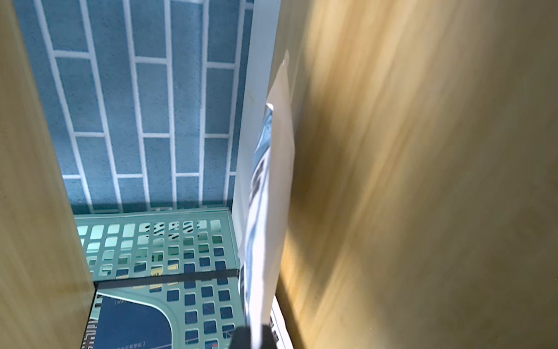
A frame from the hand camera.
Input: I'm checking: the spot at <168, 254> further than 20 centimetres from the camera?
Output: Yes.
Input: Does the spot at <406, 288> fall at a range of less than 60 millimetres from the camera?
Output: No.
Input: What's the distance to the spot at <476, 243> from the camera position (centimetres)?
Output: 6.9 centimetres.
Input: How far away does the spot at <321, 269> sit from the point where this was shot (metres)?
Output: 0.139 metres.
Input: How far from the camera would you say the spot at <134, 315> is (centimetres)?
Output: 34.9 centimetres.
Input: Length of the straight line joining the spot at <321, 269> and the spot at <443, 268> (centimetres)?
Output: 6.9 centimetres.
